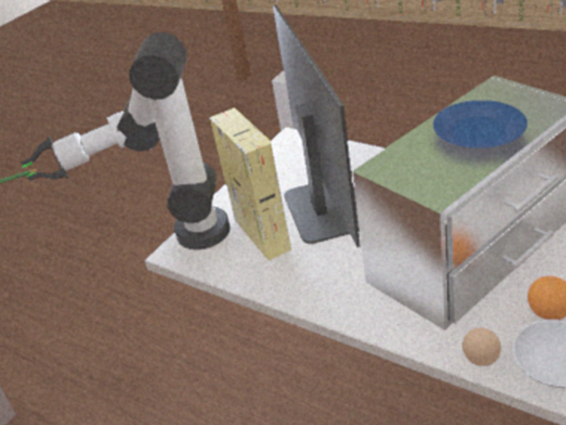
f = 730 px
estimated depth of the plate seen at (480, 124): 140 centimeters
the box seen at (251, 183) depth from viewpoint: 149 centimeters
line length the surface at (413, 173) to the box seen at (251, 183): 35 centimeters
